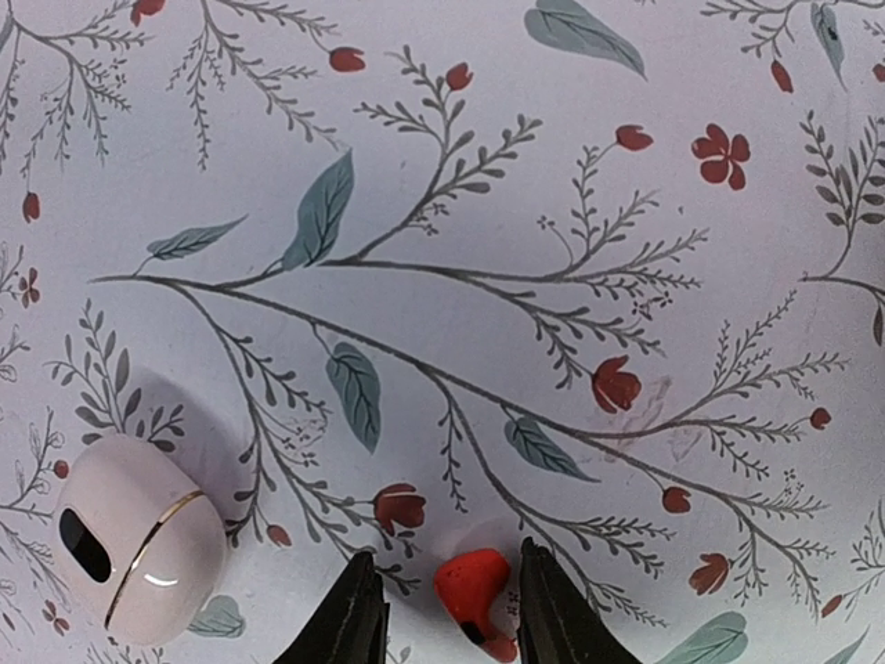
Relative to the small cream-white case at (140, 545), the gripper is on the right.
In the image, the small cream-white case at (140, 545) is, relative to the small red earbud at (472, 580), on the left.
